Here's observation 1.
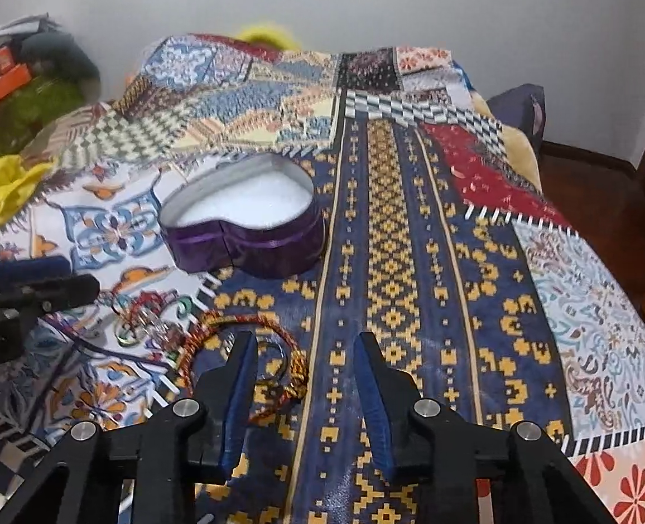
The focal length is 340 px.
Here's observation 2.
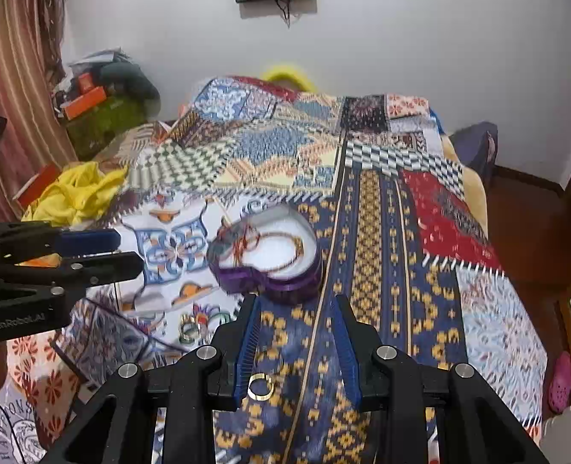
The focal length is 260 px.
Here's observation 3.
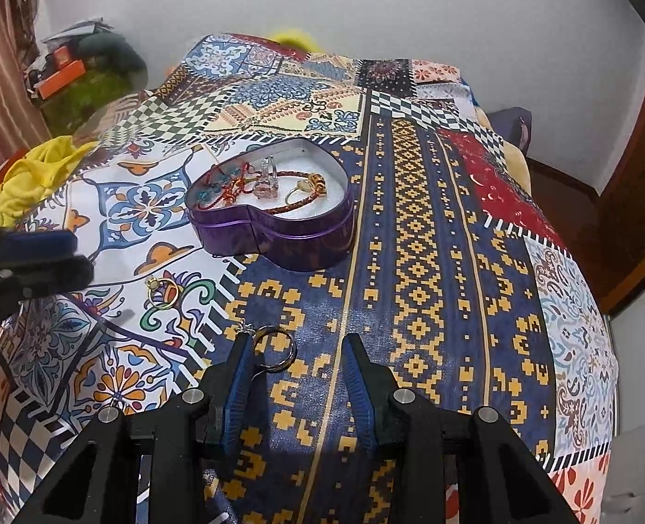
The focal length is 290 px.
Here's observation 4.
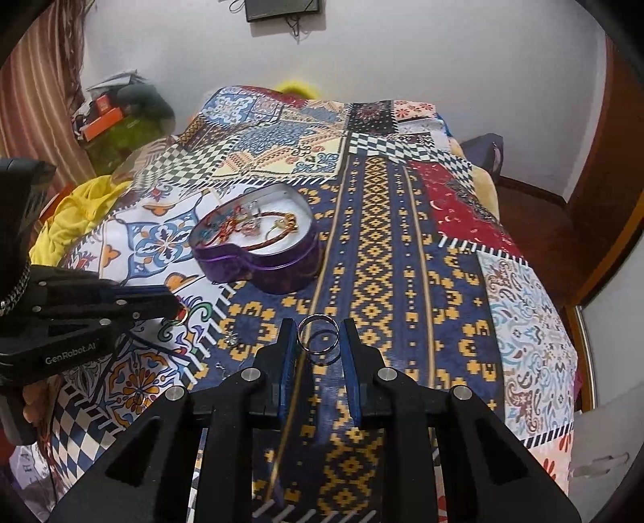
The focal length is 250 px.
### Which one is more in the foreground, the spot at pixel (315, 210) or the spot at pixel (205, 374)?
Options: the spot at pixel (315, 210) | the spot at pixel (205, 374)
the spot at pixel (205, 374)

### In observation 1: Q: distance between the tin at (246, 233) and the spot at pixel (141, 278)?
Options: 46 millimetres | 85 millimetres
85 millimetres

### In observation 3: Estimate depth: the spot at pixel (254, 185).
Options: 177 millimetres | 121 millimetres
177 millimetres

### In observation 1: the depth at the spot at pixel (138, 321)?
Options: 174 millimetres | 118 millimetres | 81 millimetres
174 millimetres

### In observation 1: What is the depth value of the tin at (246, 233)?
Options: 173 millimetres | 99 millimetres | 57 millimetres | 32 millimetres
173 millimetres

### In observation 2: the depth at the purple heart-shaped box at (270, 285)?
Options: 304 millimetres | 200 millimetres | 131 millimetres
200 millimetres

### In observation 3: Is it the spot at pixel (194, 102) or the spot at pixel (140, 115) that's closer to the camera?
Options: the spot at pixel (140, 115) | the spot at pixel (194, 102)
the spot at pixel (194, 102)

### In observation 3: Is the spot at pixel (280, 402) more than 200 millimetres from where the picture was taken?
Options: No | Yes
No

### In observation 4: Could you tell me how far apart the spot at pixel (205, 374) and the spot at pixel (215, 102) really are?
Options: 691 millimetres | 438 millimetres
691 millimetres

